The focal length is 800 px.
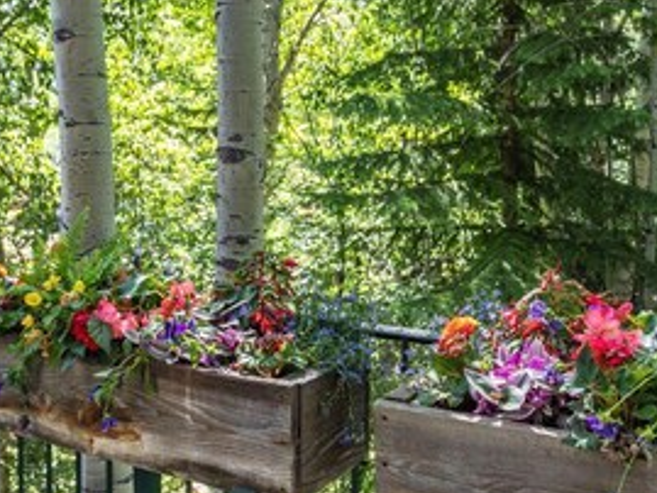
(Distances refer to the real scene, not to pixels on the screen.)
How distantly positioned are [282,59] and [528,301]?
761cm

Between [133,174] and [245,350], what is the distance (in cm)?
707

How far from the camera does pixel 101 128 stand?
250cm

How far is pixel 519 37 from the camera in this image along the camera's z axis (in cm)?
480

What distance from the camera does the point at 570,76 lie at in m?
4.36

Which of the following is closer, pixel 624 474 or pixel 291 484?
pixel 624 474

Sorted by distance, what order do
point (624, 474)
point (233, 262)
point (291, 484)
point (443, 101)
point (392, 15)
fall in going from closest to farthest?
point (624, 474) < point (291, 484) < point (233, 262) < point (443, 101) < point (392, 15)

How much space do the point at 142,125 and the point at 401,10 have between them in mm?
4291

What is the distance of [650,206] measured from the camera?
4.78 metres

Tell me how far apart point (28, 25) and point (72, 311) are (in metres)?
3.85

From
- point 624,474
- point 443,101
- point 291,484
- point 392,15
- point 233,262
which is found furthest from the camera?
point 392,15

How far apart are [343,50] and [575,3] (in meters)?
4.35

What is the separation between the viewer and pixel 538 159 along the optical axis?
5.04m

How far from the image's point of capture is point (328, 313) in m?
1.77

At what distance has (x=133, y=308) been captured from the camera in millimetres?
1868

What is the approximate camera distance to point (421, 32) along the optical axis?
5164mm

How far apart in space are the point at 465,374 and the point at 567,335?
21 centimetres

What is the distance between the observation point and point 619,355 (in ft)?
4.40

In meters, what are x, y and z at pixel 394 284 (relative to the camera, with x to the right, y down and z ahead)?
(0.44, 0.24, 5.40)

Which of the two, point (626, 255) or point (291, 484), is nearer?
point (291, 484)

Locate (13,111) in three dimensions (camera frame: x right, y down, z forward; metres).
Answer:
(-2.25, -0.97, 5.61)

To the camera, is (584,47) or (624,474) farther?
(584,47)

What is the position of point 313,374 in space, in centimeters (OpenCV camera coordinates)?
(-3, 25, 163)
